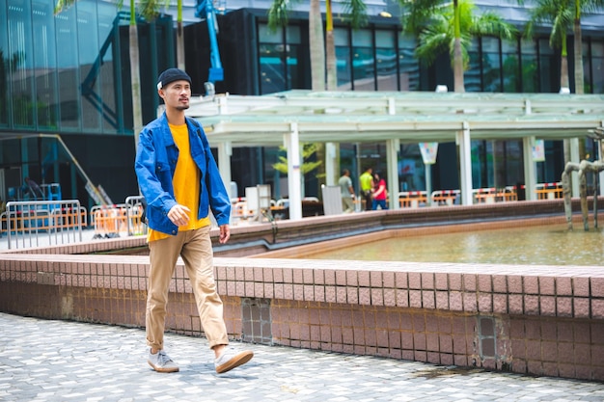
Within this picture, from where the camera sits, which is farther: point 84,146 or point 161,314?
point 84,146

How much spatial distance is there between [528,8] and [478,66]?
401 centimetres

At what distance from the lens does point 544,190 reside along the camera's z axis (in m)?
37.5

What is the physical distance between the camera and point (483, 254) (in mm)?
15992

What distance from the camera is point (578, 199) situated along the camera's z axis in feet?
87.7

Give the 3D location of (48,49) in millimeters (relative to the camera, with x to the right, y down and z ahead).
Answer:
(-9155, -5476, 34469)

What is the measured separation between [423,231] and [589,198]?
521 cm

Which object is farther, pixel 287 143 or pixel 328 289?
pixel 287 143

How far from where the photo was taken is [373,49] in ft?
156

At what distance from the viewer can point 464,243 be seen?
19281 millimetres

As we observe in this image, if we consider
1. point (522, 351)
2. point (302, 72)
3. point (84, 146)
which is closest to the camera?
point (522, 351)

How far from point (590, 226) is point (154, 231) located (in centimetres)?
1935

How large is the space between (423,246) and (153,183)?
13.6 m

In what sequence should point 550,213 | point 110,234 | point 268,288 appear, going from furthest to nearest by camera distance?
point 550,213 → point 110,234 → point 268,288

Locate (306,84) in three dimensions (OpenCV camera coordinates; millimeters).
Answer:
(209, -5620, 45906)

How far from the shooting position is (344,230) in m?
21.1

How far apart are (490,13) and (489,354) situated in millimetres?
40667

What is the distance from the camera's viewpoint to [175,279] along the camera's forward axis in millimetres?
7805

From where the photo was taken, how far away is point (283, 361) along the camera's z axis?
6.48 meters

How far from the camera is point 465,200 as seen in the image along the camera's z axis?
28984 millimetres

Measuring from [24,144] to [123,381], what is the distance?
31254mm

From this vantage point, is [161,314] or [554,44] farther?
[554,44]

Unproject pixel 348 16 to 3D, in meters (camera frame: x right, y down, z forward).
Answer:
(1.83, -7.22, 37.38)
